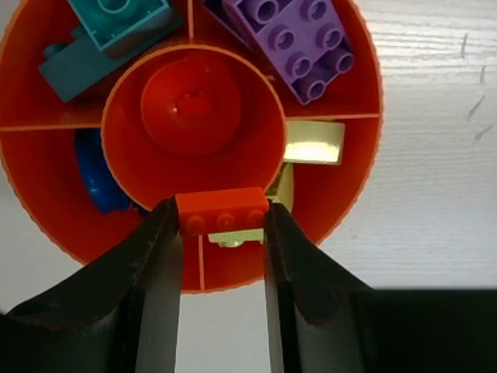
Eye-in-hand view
how far forward along the gripper's axis is the purple brick seen at (280,8) relative to the finger tips About 6.8 centimetres, forward only.
How much left-right adjustment before the fingers are lined up with the purple brick seen at (280,8)? Probably 1.9 centimetres right.
